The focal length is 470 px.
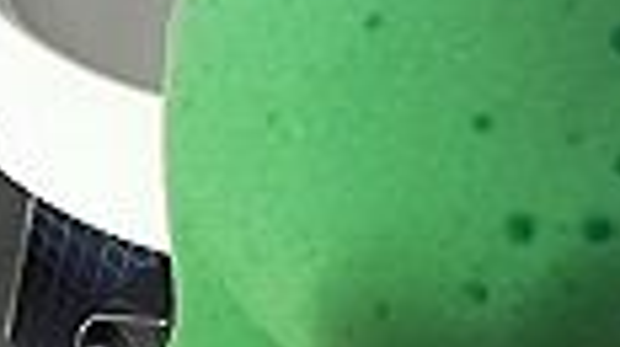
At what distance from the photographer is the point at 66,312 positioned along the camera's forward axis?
3.268 ft

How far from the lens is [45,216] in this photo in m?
0.950

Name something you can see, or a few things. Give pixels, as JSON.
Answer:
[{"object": "bright green sponge", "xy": [440, 178]}]

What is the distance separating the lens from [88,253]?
3.050ft

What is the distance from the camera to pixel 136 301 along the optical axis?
53.9 cm

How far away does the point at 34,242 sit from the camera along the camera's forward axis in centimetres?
98.7

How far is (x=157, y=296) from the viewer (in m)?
0.542

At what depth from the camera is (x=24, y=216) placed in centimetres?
95.8

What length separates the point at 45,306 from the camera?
1.023m
